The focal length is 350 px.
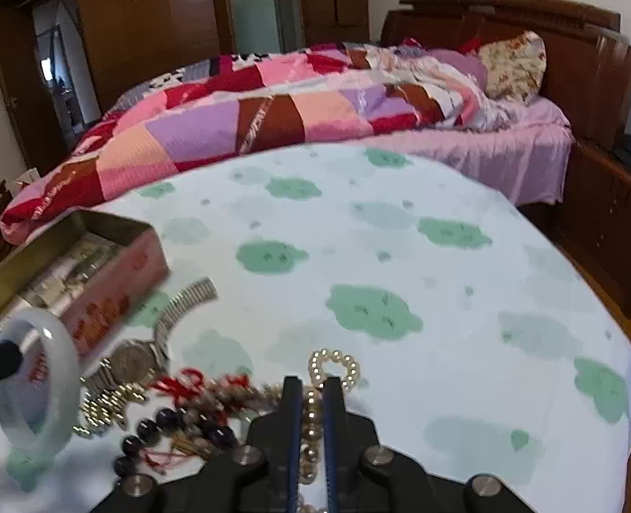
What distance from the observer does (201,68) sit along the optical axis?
175.3 cm

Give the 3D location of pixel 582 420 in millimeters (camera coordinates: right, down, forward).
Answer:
(159, 89, 143)

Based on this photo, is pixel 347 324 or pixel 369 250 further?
pixel 369 250

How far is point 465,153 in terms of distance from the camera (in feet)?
3.140

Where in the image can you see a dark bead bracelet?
(169,432)

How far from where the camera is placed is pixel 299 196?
37.6cm

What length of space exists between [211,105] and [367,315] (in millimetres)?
868

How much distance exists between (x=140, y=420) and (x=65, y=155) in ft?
13.902

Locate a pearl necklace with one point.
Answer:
(332,366)

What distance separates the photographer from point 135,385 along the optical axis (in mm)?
198

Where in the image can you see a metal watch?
(141, 361)

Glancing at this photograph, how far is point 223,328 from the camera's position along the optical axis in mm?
241

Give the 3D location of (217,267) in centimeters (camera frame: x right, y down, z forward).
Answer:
(-8.5, 0.8, 29.9)

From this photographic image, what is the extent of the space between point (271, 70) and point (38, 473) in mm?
1251

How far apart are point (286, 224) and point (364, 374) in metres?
0.181

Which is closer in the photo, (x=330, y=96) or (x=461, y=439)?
(x=461, y=439)

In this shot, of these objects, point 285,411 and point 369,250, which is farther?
point 369,250

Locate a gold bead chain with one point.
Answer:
(106, 411)

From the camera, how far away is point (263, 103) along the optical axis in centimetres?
90.7

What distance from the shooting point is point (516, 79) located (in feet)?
3.697

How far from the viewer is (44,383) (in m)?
0.182
